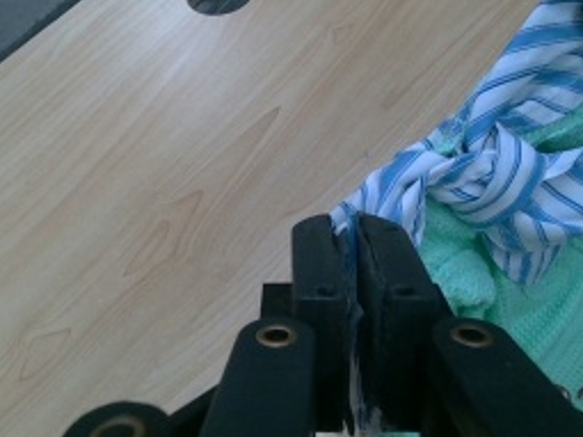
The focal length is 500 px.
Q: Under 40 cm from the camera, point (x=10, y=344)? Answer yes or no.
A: yes
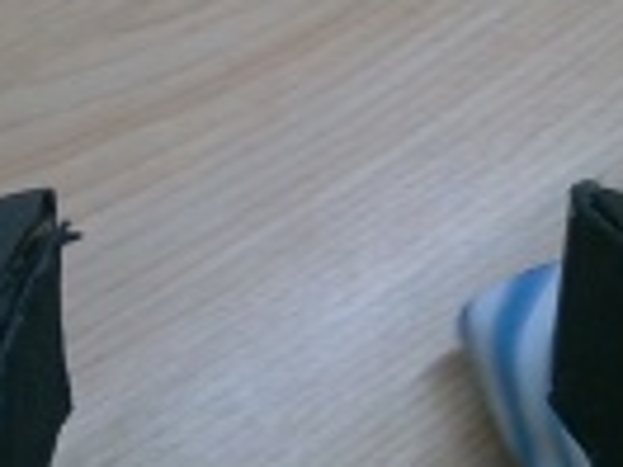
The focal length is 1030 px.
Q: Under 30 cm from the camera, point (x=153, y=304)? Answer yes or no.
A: yes
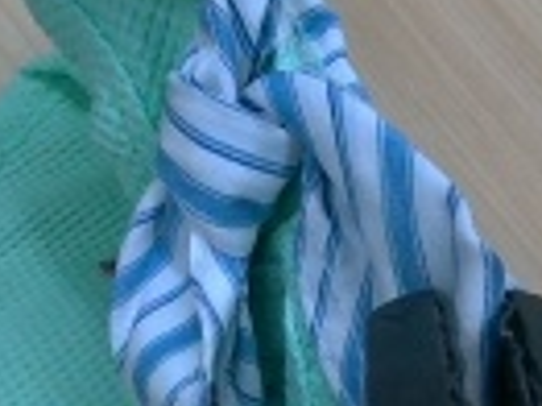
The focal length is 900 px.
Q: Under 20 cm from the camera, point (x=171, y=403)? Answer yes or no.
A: yes
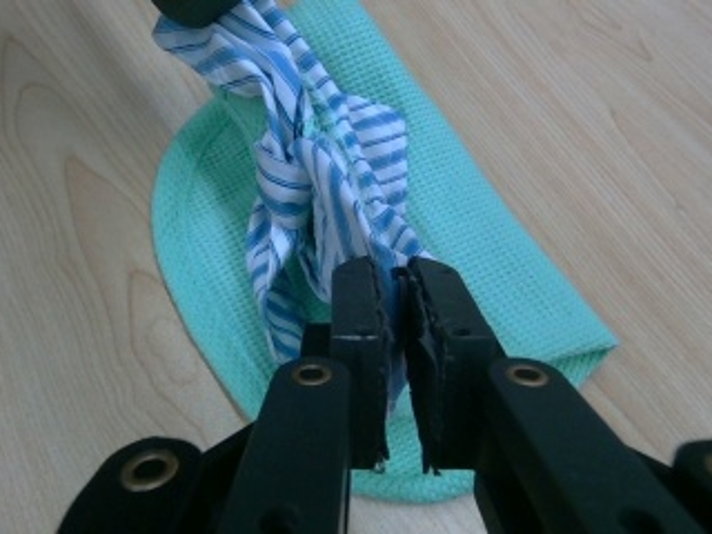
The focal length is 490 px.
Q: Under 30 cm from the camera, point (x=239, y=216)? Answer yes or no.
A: yes
